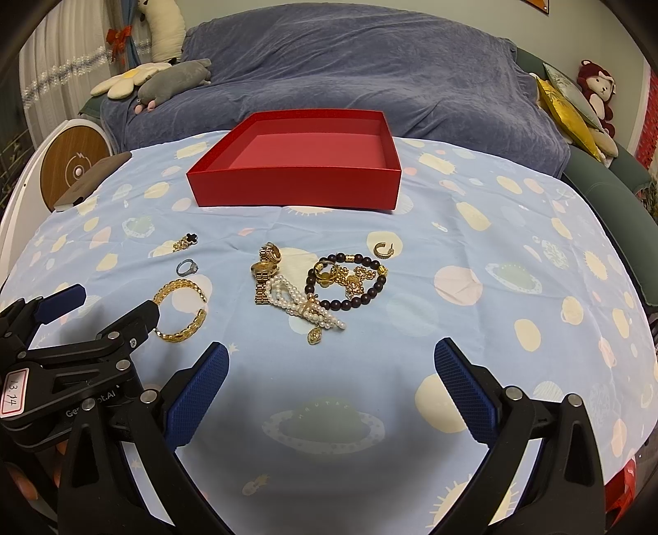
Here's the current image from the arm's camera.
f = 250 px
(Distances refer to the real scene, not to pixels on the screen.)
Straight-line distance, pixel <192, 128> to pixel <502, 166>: 106.4 cm.
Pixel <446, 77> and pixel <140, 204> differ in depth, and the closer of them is pixel <140, 204>.
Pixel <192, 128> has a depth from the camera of 81.3 cm.
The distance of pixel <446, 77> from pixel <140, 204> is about 130.6 cm.
